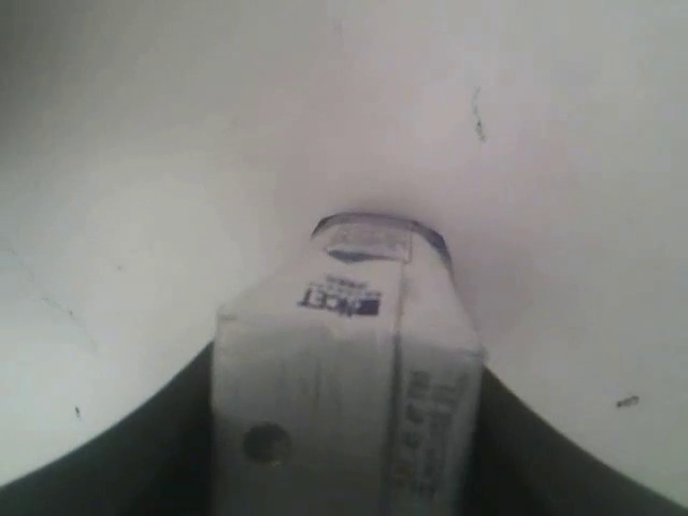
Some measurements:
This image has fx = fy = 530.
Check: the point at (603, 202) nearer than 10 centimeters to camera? no
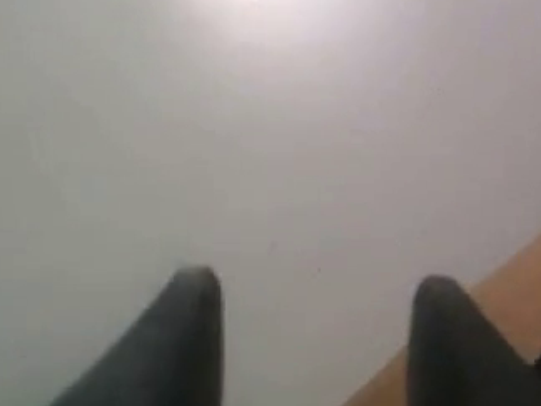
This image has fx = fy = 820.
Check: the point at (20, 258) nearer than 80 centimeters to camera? yes
